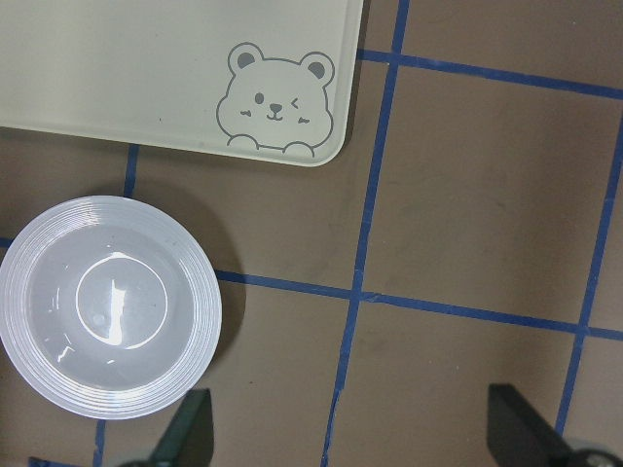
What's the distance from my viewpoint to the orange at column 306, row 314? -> No orange visible.
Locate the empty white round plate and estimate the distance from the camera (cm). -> column 106, row 306, 46.1 cm
